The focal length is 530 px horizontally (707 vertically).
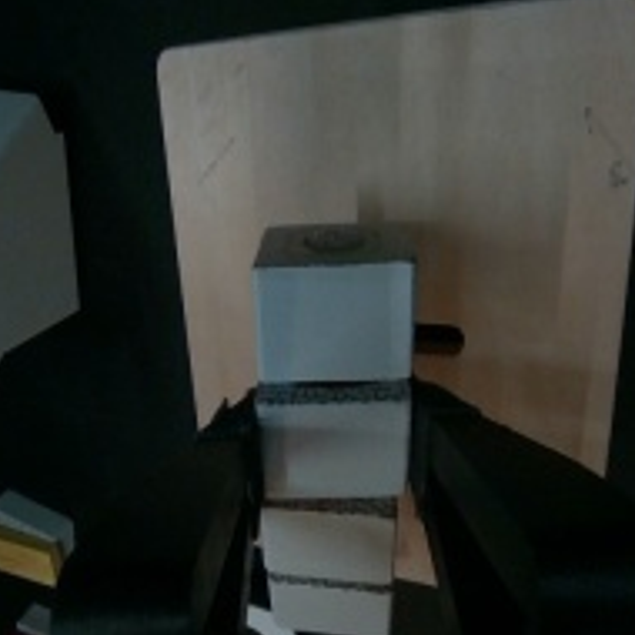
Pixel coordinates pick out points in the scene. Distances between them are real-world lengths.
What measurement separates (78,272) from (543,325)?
11.35 inches

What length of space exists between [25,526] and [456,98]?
0.413 meters

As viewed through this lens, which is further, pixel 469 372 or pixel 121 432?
pixel 121 432

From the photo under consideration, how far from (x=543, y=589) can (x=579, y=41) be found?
125mm

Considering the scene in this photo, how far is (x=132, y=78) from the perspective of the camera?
29.2 cm

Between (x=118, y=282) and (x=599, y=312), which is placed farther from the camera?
(x=118, y=282)

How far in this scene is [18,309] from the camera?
0.995 ft

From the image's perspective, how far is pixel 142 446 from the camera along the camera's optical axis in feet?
1.202

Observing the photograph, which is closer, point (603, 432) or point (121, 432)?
point (603, 432)

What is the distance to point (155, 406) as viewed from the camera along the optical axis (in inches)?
13.85

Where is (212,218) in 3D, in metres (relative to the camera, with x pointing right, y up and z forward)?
(-0.040, 0.028, 0.201)

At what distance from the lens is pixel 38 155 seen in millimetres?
303

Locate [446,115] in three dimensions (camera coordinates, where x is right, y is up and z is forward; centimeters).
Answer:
(4.0, 4.7, 16.5)

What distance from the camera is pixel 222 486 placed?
0.091 meters

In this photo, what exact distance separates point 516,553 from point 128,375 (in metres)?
0.316

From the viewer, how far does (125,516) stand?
3.26 inches

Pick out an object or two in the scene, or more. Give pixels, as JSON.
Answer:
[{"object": "sushi roll", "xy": [332, 295]}]

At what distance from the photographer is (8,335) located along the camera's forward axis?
0.298 m
